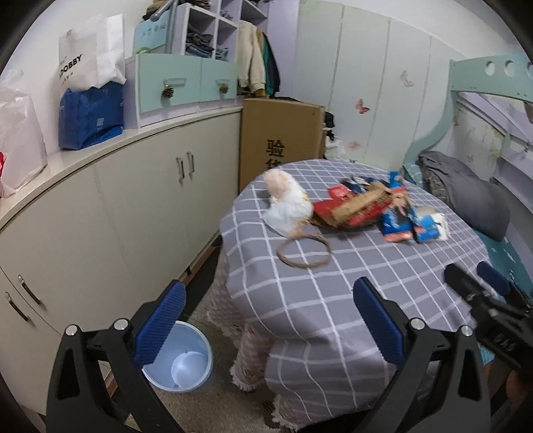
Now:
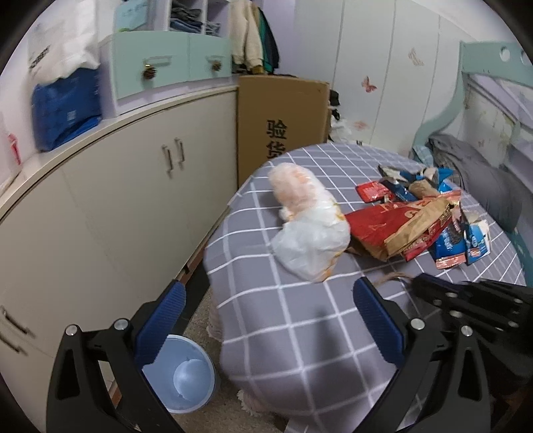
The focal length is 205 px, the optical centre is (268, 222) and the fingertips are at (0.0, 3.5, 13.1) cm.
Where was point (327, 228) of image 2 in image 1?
[296, 205]
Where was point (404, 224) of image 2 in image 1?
[346, 202]
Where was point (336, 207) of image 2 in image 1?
[304, 194]
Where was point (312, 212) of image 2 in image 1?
[288, 197]
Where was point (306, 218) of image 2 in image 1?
[284, 200]
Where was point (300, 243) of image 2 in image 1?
[280, 214]
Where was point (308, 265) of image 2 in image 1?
[284, 226]
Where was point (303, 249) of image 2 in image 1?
[281, 217]
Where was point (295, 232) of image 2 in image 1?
[277, 208]
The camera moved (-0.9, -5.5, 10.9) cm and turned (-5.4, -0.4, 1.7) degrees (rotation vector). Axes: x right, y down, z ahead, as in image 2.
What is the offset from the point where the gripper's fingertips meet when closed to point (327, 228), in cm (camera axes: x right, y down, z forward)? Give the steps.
In image 1: (296, 205)
Lens distortion: small
Without the rotation = (296, 205) rotated by (5.4, 0.4, -1.7) degrees = (297, 184)
Shift in y = 184 - 228 = -44 px
Pixels from centre = 184 - 222 = -38 px
Depth = (focal length × move down - pixels from centre × move ahead) / shift = (205 × (-5.5) - (-38) × 10.9) / (-44) = (-1127.5 - (-414.2)) / (-44) = -713.3 / (-44) = 16.2 cm
Right of the camera ≈ 4.9 cm
Down from the camera ≈ 0.5 cm
Offset = (right, down, depth) - fingertips = (4.9, 0.5, 16.2) - (0.0, 3.5, 13.1) = (4.9, -3.0, 3.1) cm
Between the fingers? no
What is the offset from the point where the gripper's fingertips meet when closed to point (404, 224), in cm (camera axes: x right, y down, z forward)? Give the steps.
In image 1: (346, 202)
Lens distortion: too large to triangulate
Estimated depth ≈ 14.2 cm
Right of the camera ≈ 11.2 cm
Down from the camera ≈ 0.2 cm
Offset = (right, down, depth) - fingertips = (11.2, 0.2, 14.2) - (0.0, 3.5, 13.1) = (11.2, -3.3, 1.1) cm
Between the fingers? no
